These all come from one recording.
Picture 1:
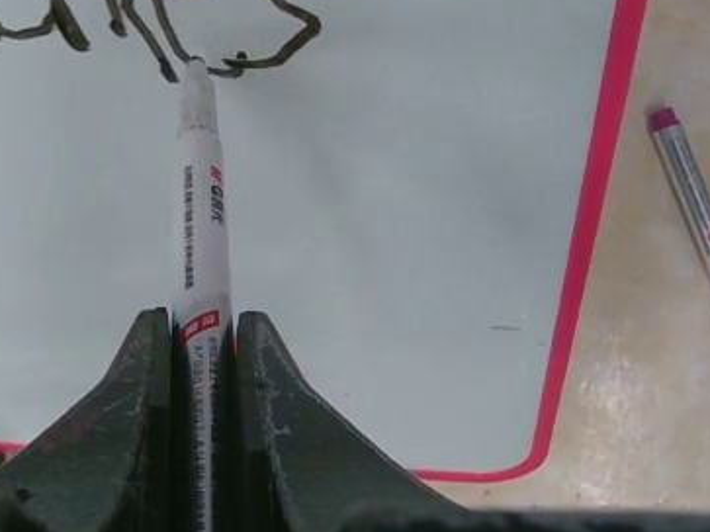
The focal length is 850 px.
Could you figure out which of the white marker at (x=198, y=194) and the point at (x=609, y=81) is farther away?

I think the point at (x=609, y=81).

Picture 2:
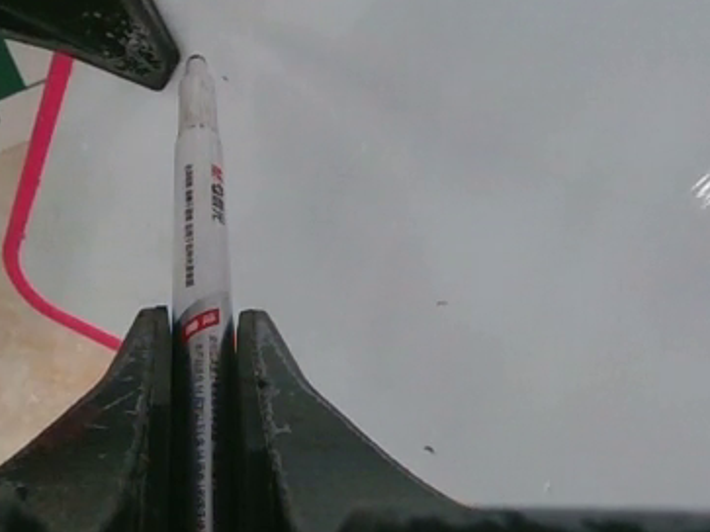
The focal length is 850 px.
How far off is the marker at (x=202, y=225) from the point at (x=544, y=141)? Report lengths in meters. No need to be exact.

0.10 meters

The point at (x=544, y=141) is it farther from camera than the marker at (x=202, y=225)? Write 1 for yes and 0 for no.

1

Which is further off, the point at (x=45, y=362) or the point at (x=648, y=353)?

It's the point at (x=45, y=362).

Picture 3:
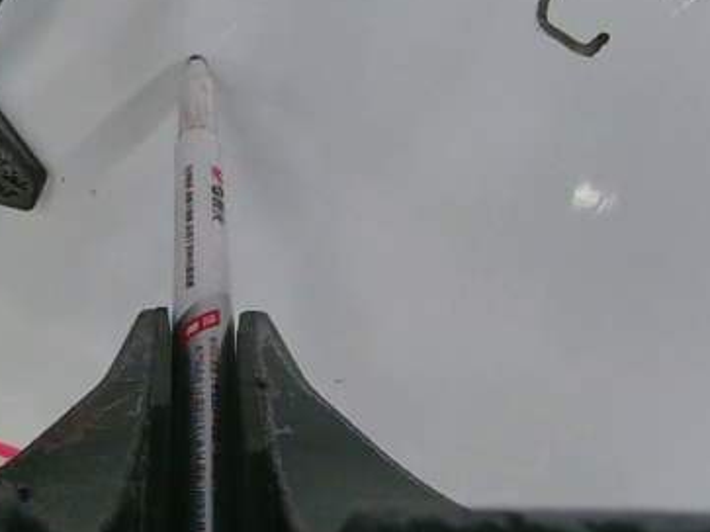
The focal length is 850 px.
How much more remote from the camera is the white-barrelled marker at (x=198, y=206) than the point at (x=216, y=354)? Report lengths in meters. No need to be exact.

0.03 meters more distance.

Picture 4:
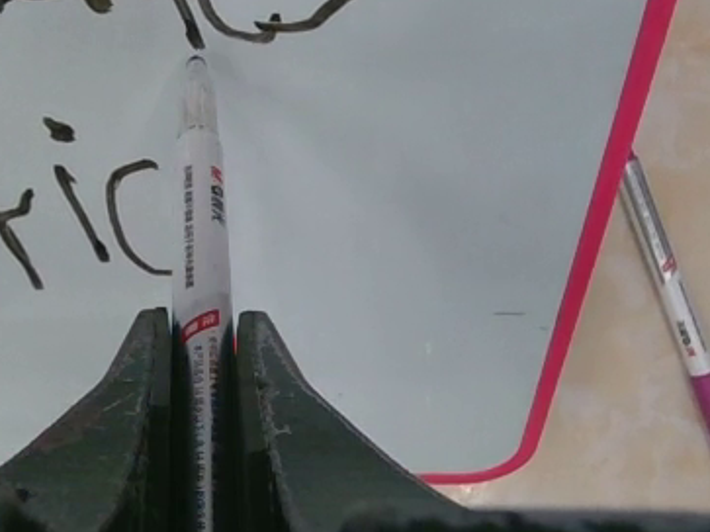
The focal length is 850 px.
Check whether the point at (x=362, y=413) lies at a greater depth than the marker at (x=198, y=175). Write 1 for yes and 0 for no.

1

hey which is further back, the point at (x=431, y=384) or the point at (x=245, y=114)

the point at (x=431, y=384)

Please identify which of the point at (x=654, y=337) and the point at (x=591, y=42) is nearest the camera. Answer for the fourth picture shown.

That's the point at (x=591, y=42).

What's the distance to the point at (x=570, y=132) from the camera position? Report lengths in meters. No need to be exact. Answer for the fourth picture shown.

About 0.22 meters from the camera.

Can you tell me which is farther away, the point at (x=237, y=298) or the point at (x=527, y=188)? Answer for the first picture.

The point at (x=237, y=298) is the farther one.

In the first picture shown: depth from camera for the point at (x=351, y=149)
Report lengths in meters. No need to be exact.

Estimated at 0.22 meters.

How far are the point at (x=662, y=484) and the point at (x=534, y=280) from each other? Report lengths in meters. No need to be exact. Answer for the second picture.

Estimated: 0.09 meters.

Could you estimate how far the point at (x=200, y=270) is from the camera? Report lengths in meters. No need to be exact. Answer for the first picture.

0.14 meters or so.

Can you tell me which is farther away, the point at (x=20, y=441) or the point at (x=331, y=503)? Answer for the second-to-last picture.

That would be the point at (x=20, y=441).

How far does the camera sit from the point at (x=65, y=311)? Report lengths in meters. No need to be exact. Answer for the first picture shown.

0.28 meters, roughly.

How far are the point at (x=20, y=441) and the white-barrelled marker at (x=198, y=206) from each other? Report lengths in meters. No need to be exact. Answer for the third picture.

0.16 meters or so.

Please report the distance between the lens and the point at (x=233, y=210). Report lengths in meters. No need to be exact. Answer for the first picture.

0.24 meters from the camera.

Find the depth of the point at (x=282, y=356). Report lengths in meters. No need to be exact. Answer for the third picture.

I'd estimate 0.12 meters.

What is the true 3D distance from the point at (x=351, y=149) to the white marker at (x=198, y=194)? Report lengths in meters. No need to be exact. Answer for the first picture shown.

About 0.08 meters apart.

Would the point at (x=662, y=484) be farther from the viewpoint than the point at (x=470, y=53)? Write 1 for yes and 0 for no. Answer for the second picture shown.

1

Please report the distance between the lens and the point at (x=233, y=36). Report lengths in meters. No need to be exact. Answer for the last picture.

Estimated at 0.19 meters.

